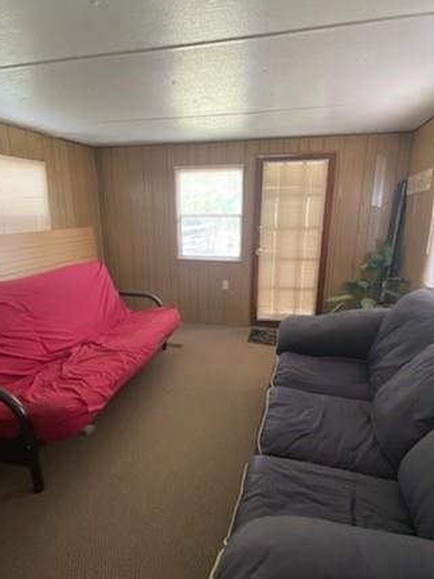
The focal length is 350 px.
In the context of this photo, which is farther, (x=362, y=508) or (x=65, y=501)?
(x=65, y=501)

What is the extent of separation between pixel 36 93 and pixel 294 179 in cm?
256

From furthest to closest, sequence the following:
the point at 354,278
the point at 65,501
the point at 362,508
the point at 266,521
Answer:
the point at 354,278, the point at 65,501, the point at 362,508, the point at 266,521

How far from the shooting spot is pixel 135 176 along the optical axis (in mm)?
4121

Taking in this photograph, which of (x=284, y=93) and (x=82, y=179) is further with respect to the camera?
(x=82, y=179)

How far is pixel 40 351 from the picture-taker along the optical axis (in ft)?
7.77

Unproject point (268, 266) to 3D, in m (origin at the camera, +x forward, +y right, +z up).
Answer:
(4.11, 0.58, 0.26)

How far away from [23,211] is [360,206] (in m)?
3.28

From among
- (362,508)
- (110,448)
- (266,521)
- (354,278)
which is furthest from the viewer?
(354,278)

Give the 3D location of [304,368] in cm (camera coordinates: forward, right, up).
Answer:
(210, 52, -48)

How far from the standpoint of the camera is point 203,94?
2329mm

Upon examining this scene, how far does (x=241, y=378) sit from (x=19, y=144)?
281 cm

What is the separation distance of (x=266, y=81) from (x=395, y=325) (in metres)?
1.61

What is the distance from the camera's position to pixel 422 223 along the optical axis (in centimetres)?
301

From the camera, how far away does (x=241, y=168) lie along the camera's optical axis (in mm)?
3888

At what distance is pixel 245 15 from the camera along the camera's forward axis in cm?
141

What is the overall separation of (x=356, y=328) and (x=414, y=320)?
381 mm

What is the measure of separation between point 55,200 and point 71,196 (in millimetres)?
269

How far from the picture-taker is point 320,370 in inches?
83.2

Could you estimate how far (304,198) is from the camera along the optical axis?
3868 millimetres

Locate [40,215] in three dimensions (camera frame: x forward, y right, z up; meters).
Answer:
(3.32, -1.69, 0.70)

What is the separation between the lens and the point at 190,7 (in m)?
1.35

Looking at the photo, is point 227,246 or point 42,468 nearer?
point 42,468
